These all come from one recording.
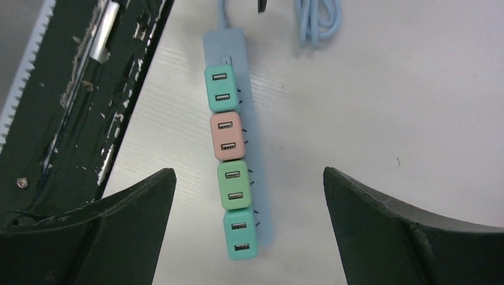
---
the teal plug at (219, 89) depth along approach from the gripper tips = 93 mm.
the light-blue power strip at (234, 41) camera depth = 267 mm.
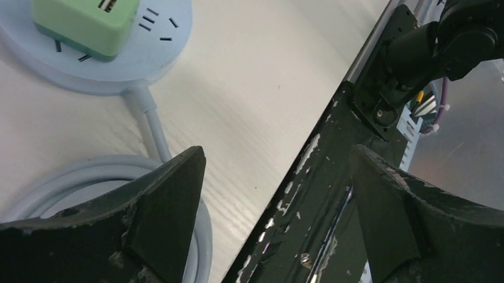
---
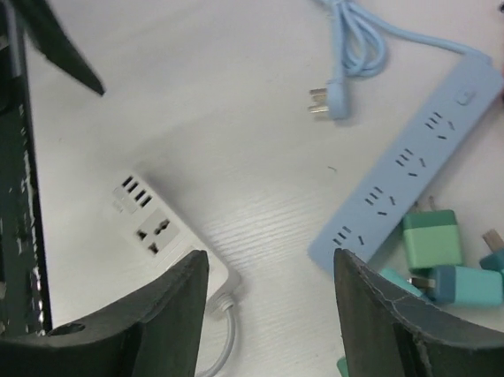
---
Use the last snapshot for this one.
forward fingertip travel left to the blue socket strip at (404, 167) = 146 mm.
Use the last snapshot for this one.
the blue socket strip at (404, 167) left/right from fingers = Right 109 mm.
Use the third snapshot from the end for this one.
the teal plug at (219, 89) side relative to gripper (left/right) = Left.
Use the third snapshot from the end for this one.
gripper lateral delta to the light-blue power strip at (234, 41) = Left 16 mm.
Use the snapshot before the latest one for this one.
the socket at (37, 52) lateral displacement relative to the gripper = Left 124 mm.
